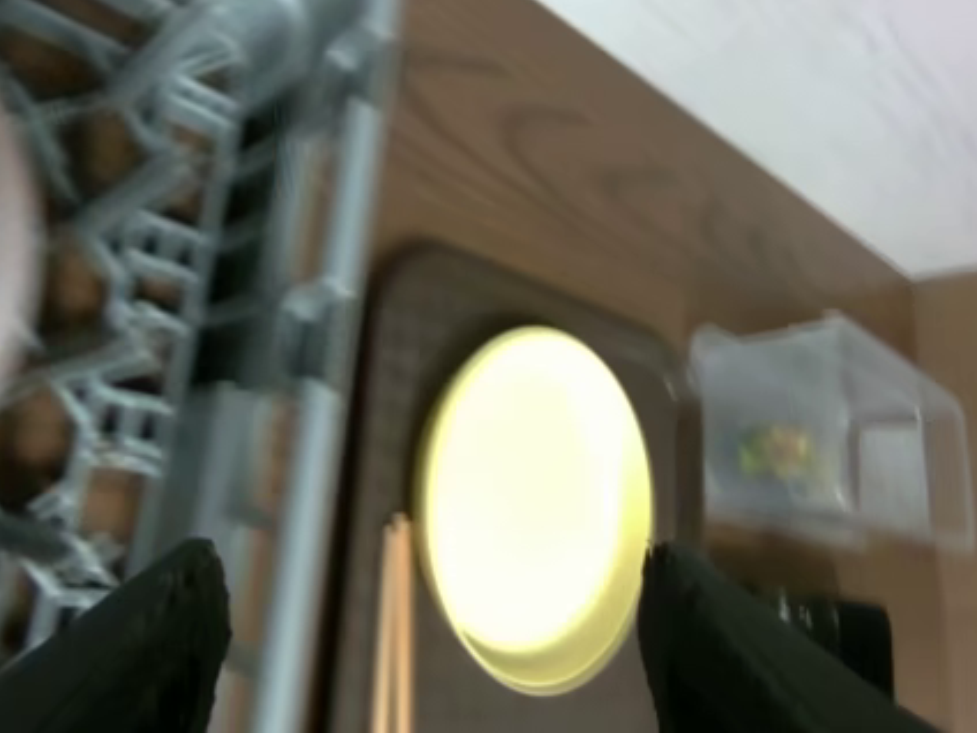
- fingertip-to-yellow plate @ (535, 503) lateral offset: right: 6.2 cm
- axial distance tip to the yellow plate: 26.3 cm
